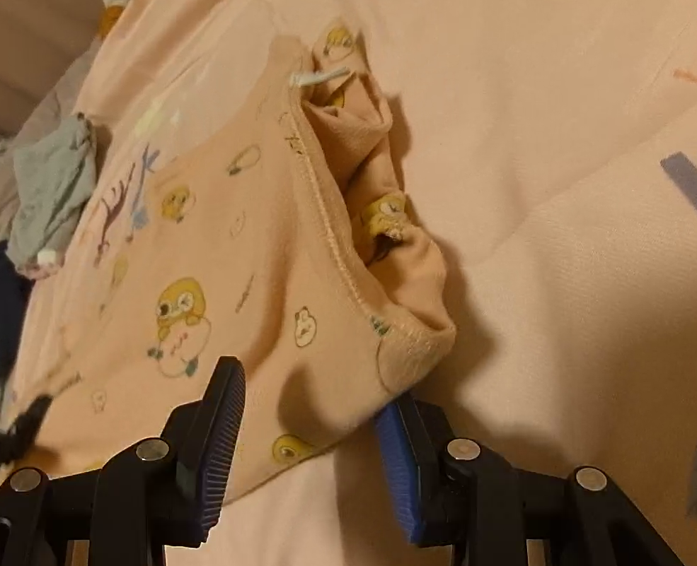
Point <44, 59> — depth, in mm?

1104 mm.

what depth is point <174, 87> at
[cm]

Estimated at 43.6 cm.

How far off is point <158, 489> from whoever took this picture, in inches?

2.7 in.

